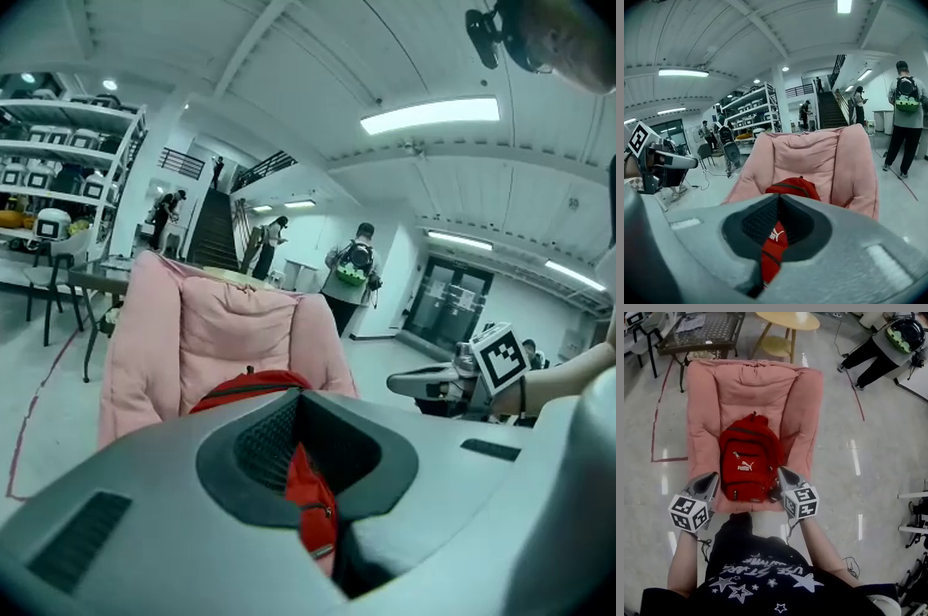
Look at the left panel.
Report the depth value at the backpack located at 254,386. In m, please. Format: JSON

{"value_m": 0.38}

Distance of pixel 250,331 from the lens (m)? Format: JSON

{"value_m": 0.51}

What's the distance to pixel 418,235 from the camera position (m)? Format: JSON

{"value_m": 3.80}

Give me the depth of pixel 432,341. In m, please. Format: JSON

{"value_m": 4.64}

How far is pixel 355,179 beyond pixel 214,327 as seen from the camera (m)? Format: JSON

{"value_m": 2.57}

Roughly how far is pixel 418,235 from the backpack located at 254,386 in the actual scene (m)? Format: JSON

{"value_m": 4.77}

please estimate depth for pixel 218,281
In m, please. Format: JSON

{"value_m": 0.49}

